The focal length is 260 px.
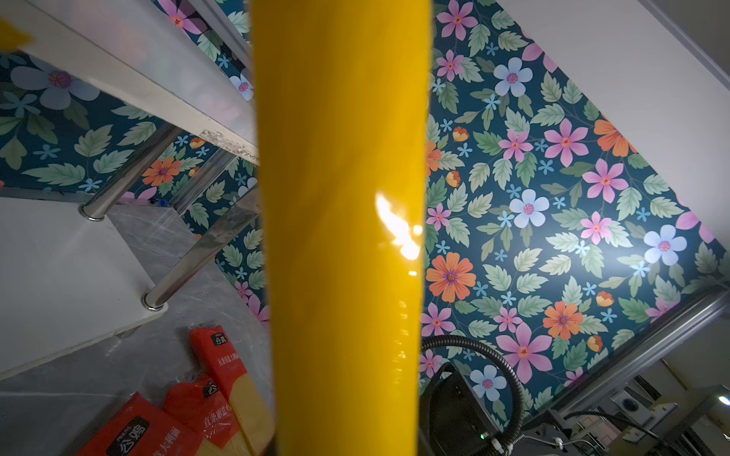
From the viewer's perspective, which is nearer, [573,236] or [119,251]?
[119,251]

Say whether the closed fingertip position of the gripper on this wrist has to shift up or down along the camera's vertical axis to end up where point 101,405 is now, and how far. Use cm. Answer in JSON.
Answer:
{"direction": "down", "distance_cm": 14.7}

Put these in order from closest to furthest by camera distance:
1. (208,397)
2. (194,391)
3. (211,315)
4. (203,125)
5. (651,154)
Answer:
(208,397) < (203,125) < (194,391) < (211,315) < (651,154)

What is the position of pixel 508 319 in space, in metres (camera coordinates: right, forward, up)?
(0.397, 0.637, -0.207)

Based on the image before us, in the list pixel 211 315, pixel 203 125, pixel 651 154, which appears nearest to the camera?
pixel 203 125

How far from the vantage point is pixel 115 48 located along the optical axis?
0.108 m

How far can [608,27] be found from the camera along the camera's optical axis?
0.609 metres

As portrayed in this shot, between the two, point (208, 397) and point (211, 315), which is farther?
point (211, 315)

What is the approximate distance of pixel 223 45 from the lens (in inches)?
18.49

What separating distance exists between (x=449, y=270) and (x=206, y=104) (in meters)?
0.623

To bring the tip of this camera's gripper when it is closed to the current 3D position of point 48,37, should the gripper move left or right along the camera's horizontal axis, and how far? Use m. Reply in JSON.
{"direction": "left", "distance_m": 0.104}

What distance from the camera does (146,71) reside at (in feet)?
0.398

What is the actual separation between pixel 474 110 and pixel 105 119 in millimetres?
757

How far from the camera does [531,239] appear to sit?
62.2cm

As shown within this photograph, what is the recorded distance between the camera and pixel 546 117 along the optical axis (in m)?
0.608

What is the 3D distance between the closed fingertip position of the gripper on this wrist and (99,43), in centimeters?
15.6

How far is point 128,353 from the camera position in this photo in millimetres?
368

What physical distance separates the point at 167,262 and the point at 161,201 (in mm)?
215

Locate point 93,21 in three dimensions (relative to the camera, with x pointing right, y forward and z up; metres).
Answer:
(-0.102, 0.102, 0.079)

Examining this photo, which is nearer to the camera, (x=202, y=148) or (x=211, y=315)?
(x=211, y=315)

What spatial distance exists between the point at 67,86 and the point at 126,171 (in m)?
0.139

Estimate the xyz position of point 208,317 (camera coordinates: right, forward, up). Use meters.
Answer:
(-0.295, 0.530, -0.169)

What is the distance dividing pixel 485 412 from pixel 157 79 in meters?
0.352

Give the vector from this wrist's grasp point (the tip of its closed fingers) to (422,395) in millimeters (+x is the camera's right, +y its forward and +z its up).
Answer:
(77, 174, -111)

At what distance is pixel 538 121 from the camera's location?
611 mm

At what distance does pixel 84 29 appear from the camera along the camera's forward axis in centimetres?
9.6

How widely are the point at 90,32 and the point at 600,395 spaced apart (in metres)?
0.952
